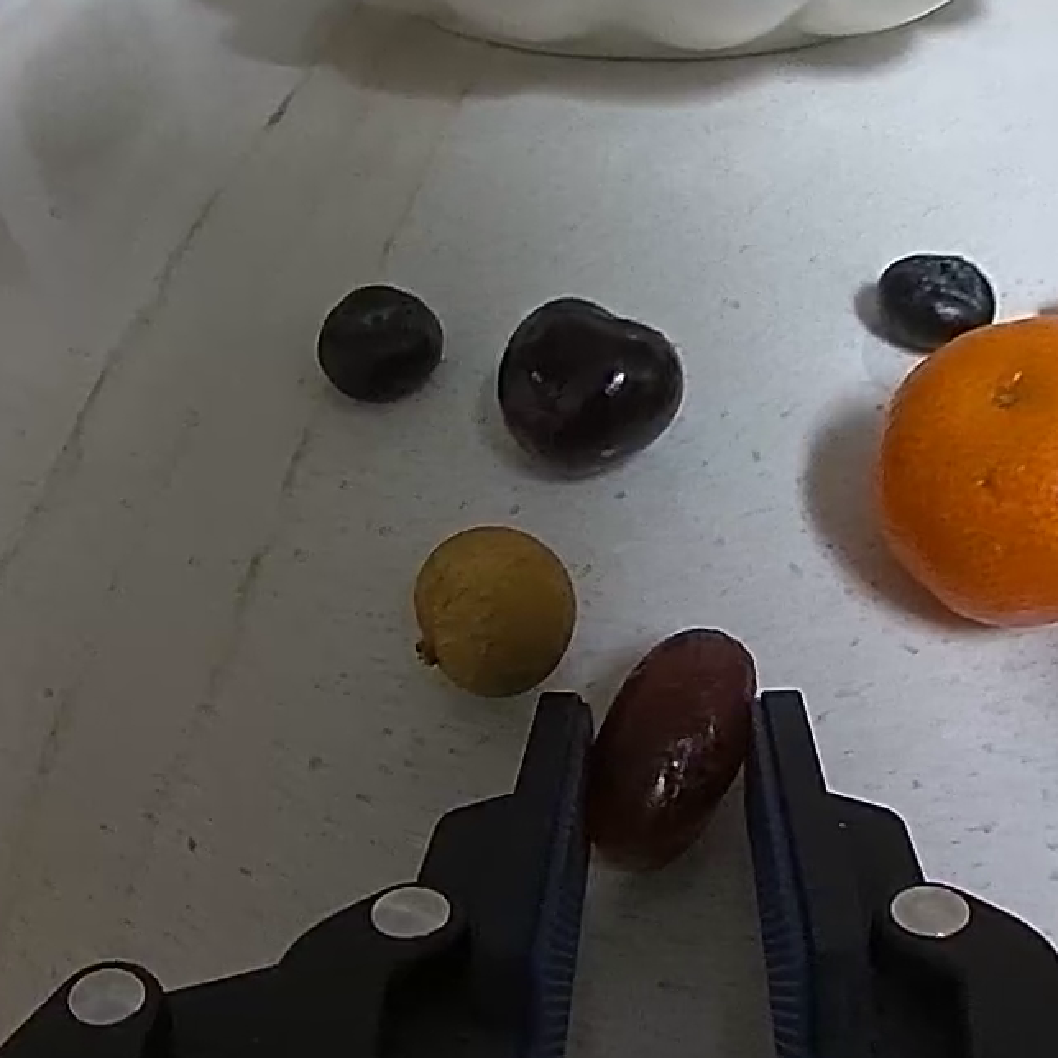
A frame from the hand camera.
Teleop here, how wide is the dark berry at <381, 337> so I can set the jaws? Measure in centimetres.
Approx. 2.1 cm.

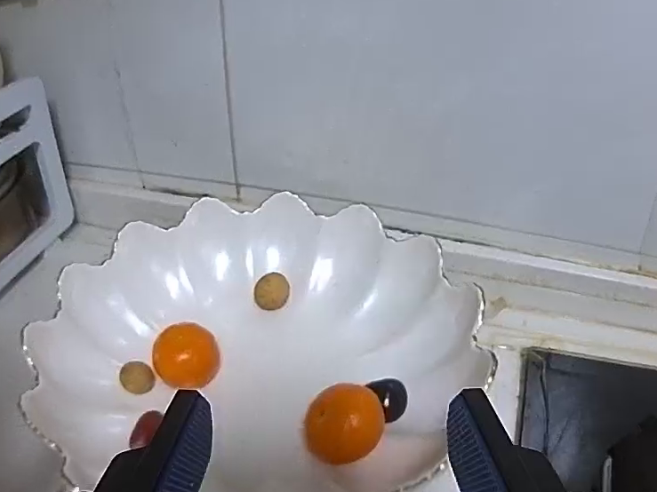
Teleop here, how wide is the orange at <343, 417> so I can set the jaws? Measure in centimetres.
Approx. 4.5 cm.

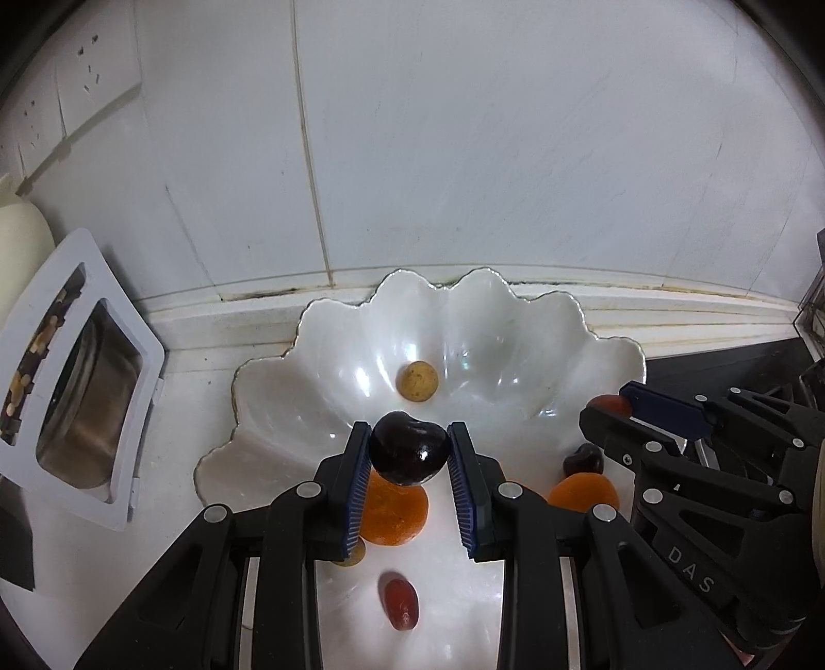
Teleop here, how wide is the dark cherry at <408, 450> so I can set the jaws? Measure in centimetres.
Approx. 2.7 cm.

